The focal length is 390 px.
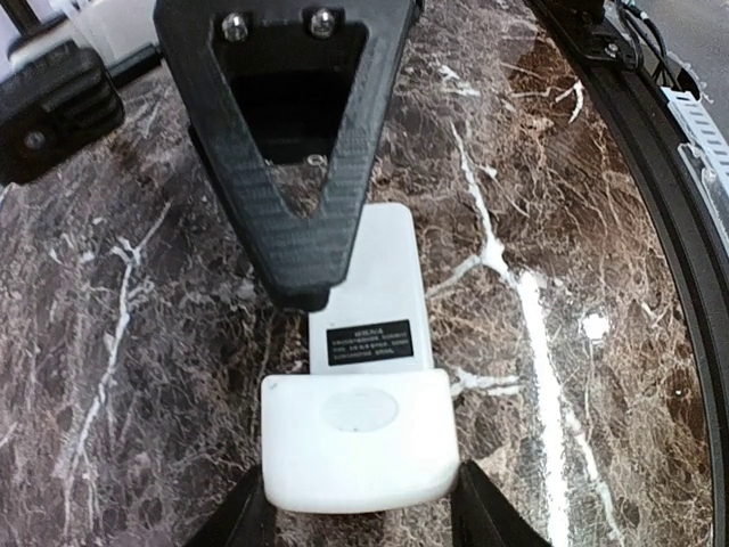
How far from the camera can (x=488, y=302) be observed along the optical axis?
0.186 m

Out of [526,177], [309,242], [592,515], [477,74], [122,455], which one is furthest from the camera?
[477,74]

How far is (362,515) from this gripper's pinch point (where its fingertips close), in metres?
0.078

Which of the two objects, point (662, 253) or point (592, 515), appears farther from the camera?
point (662, 253)

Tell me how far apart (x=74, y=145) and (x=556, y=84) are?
309 millimetres

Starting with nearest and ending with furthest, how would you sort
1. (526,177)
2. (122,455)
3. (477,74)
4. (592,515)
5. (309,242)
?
(309,242) → (592,515) → (122,455) → (526,177) → (477,74)

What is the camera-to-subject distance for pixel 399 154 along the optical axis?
0.769 feet

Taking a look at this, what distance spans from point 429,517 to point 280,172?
0.688 ft

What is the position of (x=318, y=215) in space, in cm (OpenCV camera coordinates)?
(-0.8, -1.2, 8.1)

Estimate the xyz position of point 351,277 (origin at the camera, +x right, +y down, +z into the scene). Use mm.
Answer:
(-2, 1, 182)

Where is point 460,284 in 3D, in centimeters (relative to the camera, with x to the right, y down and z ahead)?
(5.3, 0.5, 19.2)

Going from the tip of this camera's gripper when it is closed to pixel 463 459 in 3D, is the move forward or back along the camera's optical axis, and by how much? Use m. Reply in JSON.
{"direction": "forward", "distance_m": 0.064}

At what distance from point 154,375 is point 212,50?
0.175 m

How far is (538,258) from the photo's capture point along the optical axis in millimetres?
192

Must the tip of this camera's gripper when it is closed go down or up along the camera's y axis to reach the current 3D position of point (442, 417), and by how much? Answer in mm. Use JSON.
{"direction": "up", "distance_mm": 18}

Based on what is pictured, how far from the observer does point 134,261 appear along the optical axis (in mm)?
226

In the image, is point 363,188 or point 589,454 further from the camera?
point 589,454

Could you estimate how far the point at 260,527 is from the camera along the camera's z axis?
0.078m

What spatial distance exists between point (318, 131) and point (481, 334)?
0.392 feet

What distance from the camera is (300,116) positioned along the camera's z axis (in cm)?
11.9

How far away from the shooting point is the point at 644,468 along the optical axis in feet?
0.450

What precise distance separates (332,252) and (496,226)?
5.86 inches

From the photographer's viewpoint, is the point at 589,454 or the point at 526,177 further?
the point at 526,177

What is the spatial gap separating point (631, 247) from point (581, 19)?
0.820 feet

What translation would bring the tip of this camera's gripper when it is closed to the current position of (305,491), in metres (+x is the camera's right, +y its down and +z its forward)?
(-0.014, -0.002, -0.009)

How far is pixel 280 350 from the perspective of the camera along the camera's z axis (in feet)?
0.620

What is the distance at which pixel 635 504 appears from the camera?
0.131 m
